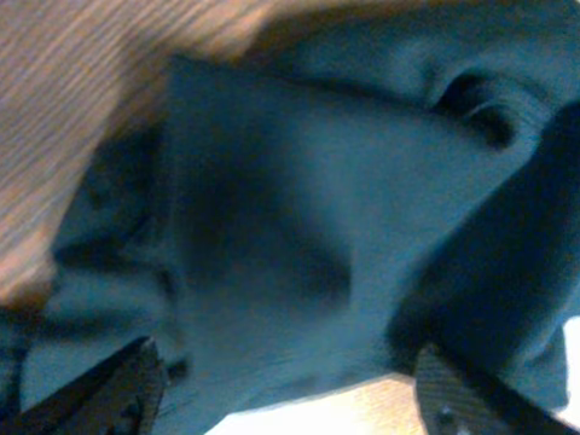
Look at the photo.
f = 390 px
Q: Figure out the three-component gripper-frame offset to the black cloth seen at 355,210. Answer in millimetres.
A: 19 right; 27 up; 29 forward
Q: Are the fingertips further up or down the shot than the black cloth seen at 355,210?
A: down
